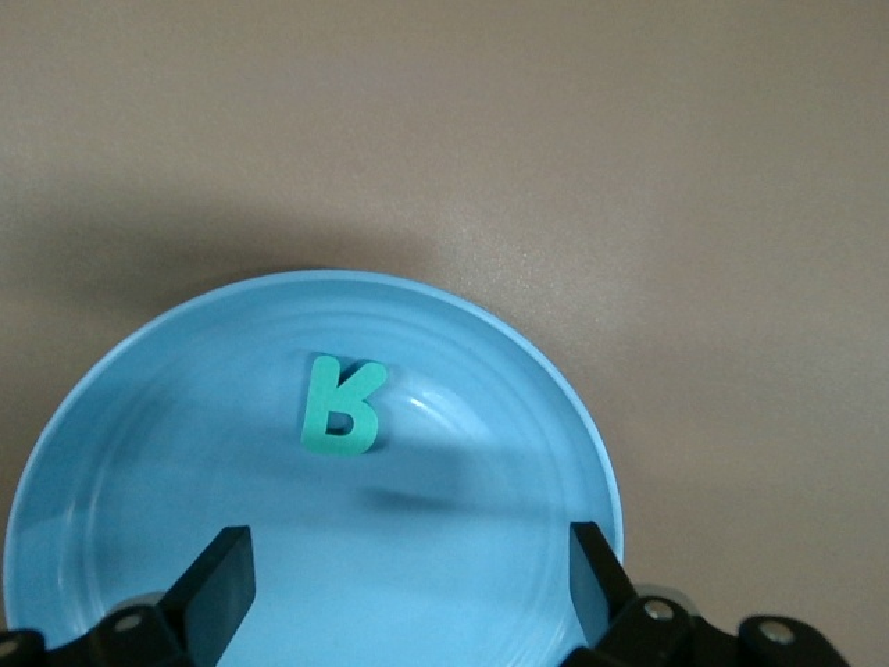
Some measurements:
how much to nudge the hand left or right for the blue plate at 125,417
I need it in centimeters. left: 9.3
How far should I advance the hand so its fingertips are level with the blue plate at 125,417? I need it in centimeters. 1.3
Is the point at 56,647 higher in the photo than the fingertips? no
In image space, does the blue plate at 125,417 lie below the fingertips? no
